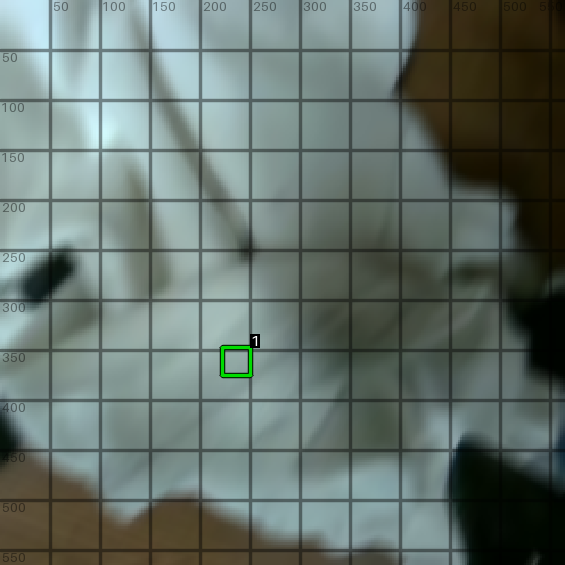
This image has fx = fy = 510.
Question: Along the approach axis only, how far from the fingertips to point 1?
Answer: Approx. 3.8 cm.

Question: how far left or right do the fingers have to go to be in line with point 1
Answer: 0.5 cm to the right.

